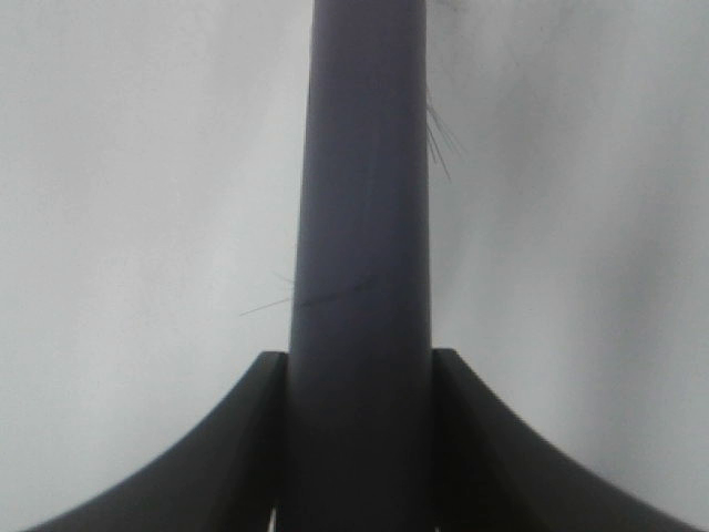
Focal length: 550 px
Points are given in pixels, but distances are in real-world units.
(1) Say how far the spot at (493, 420) is from the spot at (645, 38). Answer in a sentence.
Solution: My estimate is 25.7 cm.
(2) Say how far the spot at (525, 511) is from the spot at (334, 246). Answer in a sentence.
Solution: My estimate is 5.4 cm.
(3) Say how far the spot at (548, 135) is from the spot at (149, 248). Answer in a sentence.
Solution: My estimate is 20.6 cm.
(4) depth from camera for the spot at (548, 135)
Tell me briefly.
Solution: Roughly 27.8 cm from the viewpoint.
